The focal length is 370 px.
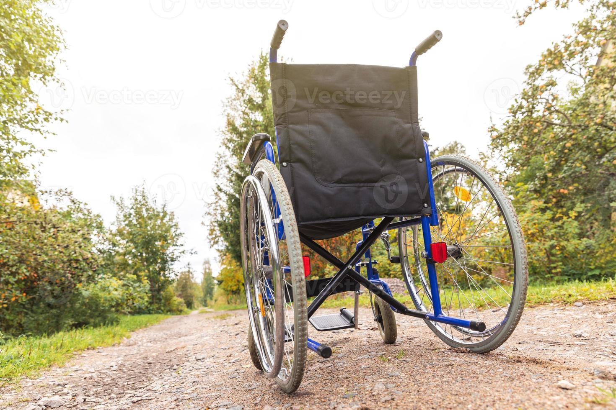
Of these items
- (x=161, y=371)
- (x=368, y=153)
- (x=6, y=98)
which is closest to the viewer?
(x=368, y=153)

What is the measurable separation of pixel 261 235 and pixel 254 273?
321mm

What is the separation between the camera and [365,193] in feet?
5.95

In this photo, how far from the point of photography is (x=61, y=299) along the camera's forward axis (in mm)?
7070

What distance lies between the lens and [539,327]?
9.18ft

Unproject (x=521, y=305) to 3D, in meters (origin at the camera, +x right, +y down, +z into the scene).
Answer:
(0.92, 0.44, 1.61)

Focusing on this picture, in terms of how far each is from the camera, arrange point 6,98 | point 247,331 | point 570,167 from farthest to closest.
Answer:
point 570,167, point 6,98, point 247,331

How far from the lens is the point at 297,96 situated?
1.83m

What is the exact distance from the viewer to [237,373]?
96.7 inches

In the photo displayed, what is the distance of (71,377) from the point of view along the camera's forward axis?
3.14 m

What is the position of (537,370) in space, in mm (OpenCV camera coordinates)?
(896, 649, 1450)

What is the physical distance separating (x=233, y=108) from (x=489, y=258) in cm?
1147

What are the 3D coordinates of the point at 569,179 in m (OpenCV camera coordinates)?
(5.07, -0.50, 7.18)

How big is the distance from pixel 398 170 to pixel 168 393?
76.9 inches

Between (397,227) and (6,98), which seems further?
(6,98)

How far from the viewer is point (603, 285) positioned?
3.91 m

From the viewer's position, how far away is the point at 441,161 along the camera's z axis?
81.2 inches

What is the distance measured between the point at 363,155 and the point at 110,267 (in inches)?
527

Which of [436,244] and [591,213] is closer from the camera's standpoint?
[436,244]

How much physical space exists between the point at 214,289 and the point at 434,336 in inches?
2408

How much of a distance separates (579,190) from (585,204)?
711 mm

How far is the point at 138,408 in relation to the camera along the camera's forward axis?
2.08m
